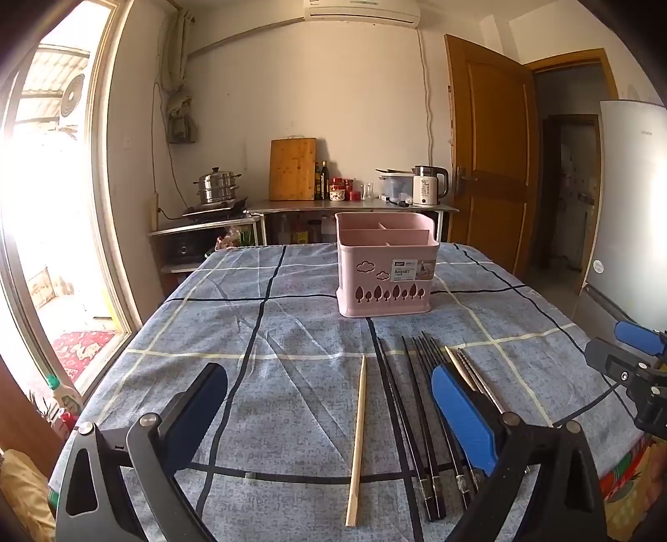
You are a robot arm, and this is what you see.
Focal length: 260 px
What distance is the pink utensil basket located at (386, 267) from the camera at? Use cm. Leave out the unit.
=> 35.4
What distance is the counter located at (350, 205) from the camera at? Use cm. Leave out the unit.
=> 138.8
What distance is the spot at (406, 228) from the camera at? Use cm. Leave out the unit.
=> 41.6
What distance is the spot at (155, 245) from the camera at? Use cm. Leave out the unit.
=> 130.9
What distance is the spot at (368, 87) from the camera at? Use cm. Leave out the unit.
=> 134.1
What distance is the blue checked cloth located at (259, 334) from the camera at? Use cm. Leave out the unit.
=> 34.1
